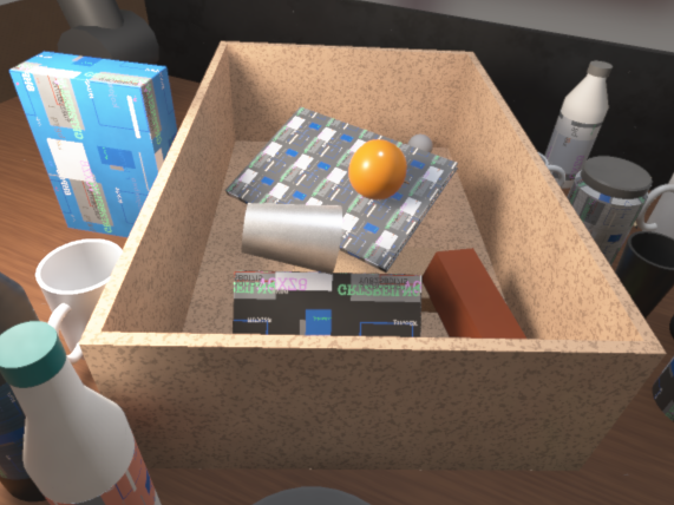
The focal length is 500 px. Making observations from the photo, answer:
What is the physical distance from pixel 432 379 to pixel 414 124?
602mm

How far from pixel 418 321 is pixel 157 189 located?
280mm

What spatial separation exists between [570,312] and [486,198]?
0.265 metres

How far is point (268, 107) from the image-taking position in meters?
0.850

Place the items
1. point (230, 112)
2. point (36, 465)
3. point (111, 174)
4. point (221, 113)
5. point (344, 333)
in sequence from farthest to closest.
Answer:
point (230, 112) → point (221, 113) → point (111, 174) → point (344, 333) → point (36, 465)

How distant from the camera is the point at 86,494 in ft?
1.012

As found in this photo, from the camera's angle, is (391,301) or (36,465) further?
(391,301)

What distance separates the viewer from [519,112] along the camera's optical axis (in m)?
1.024

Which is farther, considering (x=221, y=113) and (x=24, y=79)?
(x=221, y=113)

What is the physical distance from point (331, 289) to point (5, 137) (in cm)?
71.6

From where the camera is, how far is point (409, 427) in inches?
16.10

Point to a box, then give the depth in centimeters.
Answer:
(327, 303), 49.4 centimeters

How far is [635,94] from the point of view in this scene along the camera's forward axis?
0.922 m

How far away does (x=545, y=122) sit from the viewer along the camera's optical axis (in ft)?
3.329

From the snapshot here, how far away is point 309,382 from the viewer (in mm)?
366

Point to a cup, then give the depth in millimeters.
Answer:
(648, 275), 537 millimeters

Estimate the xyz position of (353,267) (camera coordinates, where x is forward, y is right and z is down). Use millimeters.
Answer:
(614, 20, 18)

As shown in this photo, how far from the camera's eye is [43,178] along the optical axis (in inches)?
30.58

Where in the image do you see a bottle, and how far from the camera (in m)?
[74, 438], 0.289 m

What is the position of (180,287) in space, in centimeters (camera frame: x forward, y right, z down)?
(54.3, -16.9, 3.8)
